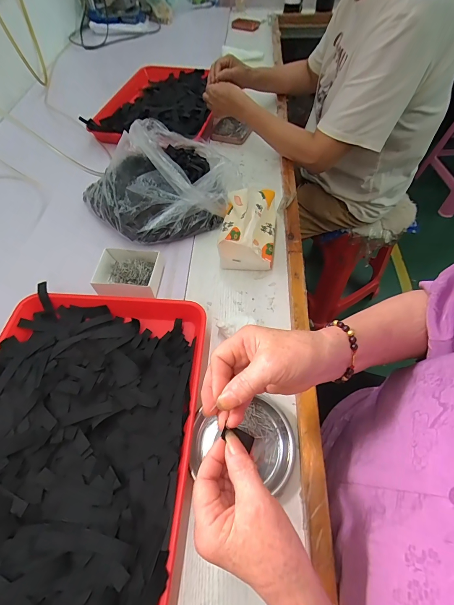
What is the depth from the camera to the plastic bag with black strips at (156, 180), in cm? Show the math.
Opposite edges: (114, 152), (220, 224)
Real span across the line of sight ≈ 25.5 cm
Span in pixels = √((220 − 114)² + (224 − 152)²) = 128 px
Focal length ≈ 300 px
Distance from the camera = focal length × real span ÷ span in pixels = 300 × 25.5 ÷ 128 = 59.8 cm
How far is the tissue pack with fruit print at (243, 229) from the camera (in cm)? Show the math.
Opposite edges: (247, 188), (247, 270)
Real span across the line of sight ≈ 14.8 cm
Span in pixels = 270 − 188 = 82 px
Distance from the camera = focal length × real span ÷ span in pixels = 300 × 14.8 ÷ 82 = 54.1 cm
